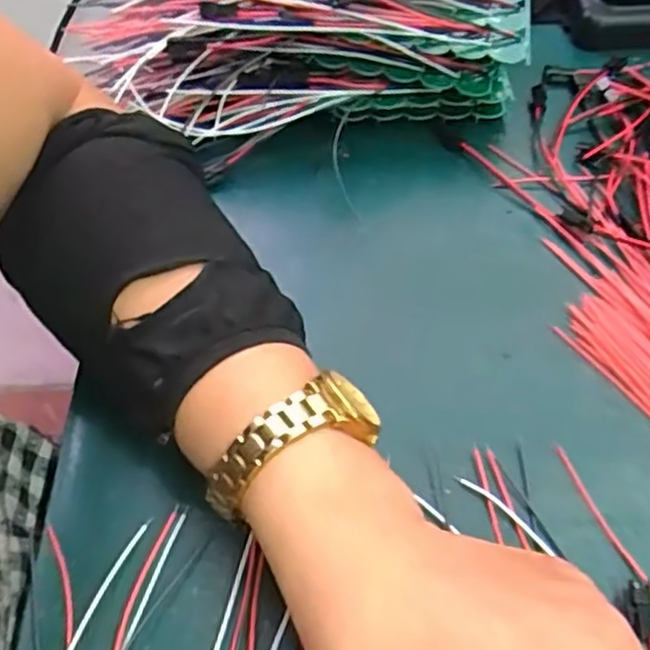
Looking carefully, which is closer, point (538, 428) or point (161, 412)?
point (161, 412)

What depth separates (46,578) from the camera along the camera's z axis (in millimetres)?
254

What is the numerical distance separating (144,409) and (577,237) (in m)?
0.210

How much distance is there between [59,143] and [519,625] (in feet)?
0.740

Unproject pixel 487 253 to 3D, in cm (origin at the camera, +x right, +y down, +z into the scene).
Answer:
(7.8, -3.4, 33.3)

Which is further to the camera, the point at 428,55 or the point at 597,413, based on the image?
the point at 428,55

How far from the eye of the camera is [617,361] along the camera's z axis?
28.9cm

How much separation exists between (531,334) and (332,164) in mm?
141

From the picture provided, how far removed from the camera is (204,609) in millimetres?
244

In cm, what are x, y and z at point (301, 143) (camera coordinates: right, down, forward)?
(-1.3, -9.9, 38.1)

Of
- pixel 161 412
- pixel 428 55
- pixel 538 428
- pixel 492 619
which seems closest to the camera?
pixel 492 619

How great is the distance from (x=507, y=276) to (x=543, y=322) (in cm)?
3.0

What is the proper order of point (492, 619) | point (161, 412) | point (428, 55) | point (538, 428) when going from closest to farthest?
point (492, 619) < point (161, 412) < point (538, 428) < point (428, 55)

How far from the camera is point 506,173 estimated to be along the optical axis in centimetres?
35.4

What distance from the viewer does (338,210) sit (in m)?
0.361

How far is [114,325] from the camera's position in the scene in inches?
9.77

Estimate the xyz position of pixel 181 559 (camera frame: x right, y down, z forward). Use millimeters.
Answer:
(-51, 83, 254)

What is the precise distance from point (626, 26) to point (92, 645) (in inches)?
16.39

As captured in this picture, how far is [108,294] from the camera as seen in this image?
0.818 feet

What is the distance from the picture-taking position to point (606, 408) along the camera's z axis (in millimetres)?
279

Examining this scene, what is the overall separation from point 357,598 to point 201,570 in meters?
0.088

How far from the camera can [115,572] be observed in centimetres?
25.4

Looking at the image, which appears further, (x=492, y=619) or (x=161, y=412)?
(x=161, y=412)
